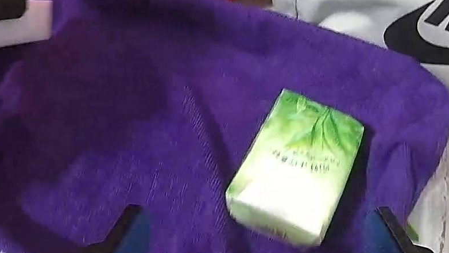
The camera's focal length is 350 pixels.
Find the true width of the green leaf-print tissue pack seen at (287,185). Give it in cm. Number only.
5.3
